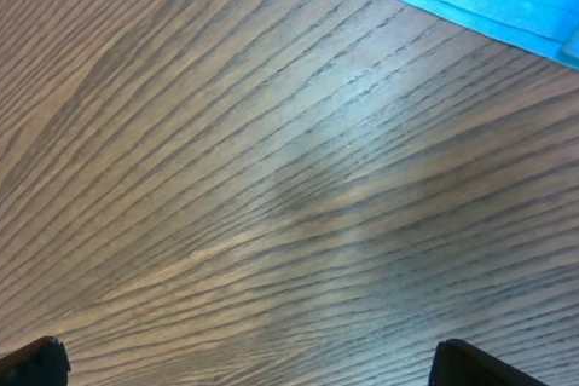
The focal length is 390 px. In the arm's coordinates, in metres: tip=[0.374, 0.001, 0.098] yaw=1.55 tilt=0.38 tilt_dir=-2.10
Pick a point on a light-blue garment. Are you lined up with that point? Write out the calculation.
Light-blue garment: at (543, 23)
Going straight down, the gripper lands at: (322, 235)
Gap right in the picture: about 0.077 m
Gap up in the picture: about 0.091 m
Picture right, in the arm's axes = (cos(yaw), sin(yaw)) = (cos(1.55), sin(1.55)) = (0.021, 1.000)
Picture up, in the arm's axes = (-sin(yaw), cos(yaw)) = (-1.000, 0.021)
Move = gap right * picture right + gap up * picture up = 0.077 * (0.021, 1.000) + 0.091 * (-1.000, 0.021) = (-0.089, 0.079) m
New position = tip + move = (0.374, 0.001) + (-0.089, 0.079) = (0.285, 0.080) m
Distance to move = sqrt((-0.089)^2 + 0.079^2) = 0.119 m
Lined up (within 0.02 m)? 0.119 >= 0.02, so no
